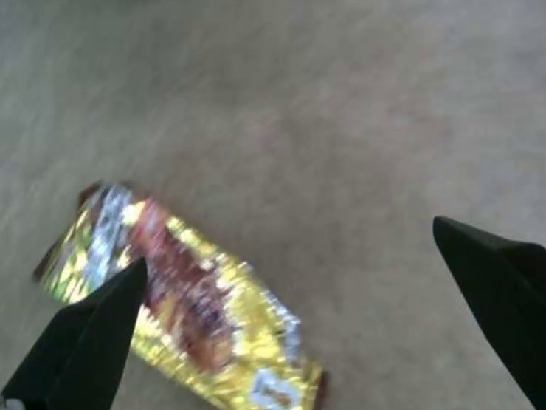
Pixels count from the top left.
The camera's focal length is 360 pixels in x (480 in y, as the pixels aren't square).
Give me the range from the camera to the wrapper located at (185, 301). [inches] roughly 10.2in
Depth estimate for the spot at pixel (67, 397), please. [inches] roughly 3.0in
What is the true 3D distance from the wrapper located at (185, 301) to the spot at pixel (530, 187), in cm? roughly 36.4cm
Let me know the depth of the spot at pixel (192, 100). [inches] roughly 13.2in
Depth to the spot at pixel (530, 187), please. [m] roughly 0.386m
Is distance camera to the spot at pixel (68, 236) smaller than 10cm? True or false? false
